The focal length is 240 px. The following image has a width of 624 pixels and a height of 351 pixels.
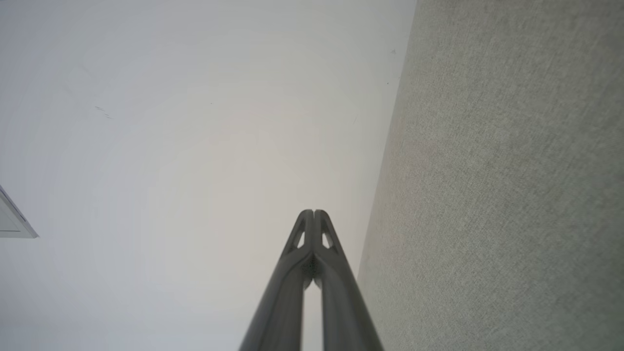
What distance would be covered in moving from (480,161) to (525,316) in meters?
0.099

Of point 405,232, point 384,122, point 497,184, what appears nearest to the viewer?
point 497,184

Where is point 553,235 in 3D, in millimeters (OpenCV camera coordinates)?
(124, 22, 119)

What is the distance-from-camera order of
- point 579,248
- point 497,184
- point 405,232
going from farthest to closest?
point 405,232 → point 497,184 → point 579,248

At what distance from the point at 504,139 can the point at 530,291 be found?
91 millimetres

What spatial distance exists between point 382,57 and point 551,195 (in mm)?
508

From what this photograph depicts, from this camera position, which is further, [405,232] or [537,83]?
[405,232]

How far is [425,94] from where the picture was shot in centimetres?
23.8

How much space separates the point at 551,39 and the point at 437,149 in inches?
4.26

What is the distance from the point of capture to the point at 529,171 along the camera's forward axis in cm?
13.0

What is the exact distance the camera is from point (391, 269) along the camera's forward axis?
318mm

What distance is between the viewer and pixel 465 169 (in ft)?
0.587

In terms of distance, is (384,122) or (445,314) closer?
(445,314)

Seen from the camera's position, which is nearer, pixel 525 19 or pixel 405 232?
pixel 525 19

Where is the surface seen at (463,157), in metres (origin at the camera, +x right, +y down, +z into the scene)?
(0.115, -0.027, 0.180)

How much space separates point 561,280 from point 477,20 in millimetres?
174

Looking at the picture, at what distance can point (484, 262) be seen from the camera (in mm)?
162

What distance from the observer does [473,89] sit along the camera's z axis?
0.557ft

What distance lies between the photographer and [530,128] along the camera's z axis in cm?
12.9

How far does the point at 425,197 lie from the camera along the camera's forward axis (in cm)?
23.3

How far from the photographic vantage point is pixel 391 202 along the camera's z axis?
32.2cm

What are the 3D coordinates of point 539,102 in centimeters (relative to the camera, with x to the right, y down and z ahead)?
(12.2, -4.9, 12.4)

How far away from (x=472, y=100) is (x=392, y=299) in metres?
0.249
